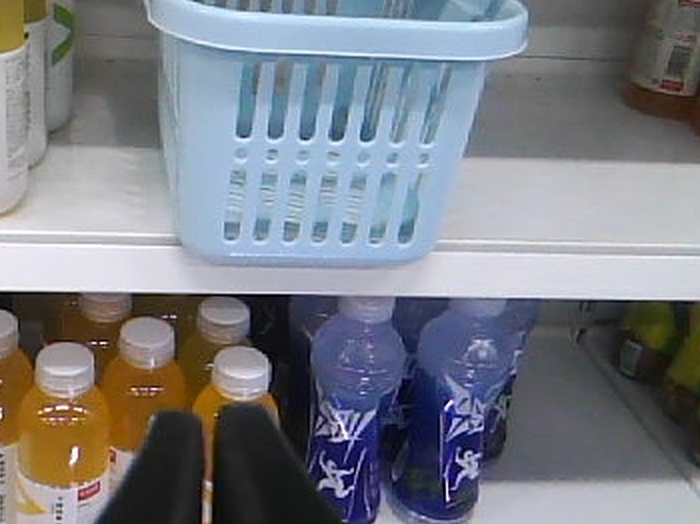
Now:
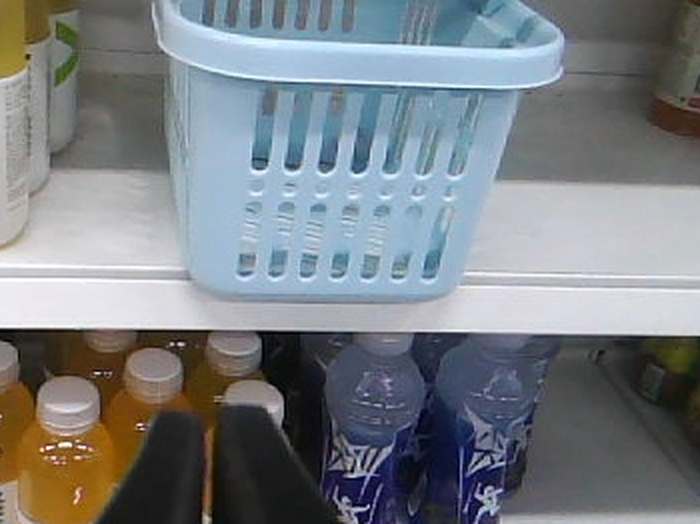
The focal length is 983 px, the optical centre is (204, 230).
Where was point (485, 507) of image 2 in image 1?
[464, 471]
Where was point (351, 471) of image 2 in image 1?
[335, 435]
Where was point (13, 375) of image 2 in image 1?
[12, 342]
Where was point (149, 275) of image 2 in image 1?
[142, 241]
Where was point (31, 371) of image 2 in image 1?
[29, 339]
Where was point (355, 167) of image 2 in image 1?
[333, 135]
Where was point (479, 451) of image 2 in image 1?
[458, 416]
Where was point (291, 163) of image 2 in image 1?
[273, 131]
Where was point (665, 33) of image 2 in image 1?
[640, 19]
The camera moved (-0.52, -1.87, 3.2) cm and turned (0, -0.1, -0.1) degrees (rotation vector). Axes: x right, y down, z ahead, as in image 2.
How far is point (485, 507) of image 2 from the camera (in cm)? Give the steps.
Same point in image 1: (464, 471)
Lens distortion: small
Without the rotation = (464, 471) rotated by (0, 0.1, 0.1) degrees = (465, 472)
Shift in y = 472 - 507 = -35 px
Pixels from centre = 472 - 230 = 242 px
Depth = (focal length · move down - pixels from centre · move ahead) / shift = (983 · (-1.87) - 242 · 3.2) / (-35) = (-1838.21 - 774.4) / (-35) = -2612.61 / (-35) = 74.6 cm
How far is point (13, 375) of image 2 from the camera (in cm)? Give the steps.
Same point in image 1: (12, 342)
Lens distortion: small
Without the rotation = (12, 342) rotated by (0, 0.1, 0.1) degrees = (14, 342)
Shift in y = 342 - 375 = -33 px
Pixels from centre = 342 - 230 = 112 px
Depth = (focal length · move down - pixels from centre · move ahead) / shift = (983 · (-1.87) - 112 · 3.2) / (-33) = (-1838.21 - 358.4) / (-33) = -2196.61 / (-33) = 66.6 cm
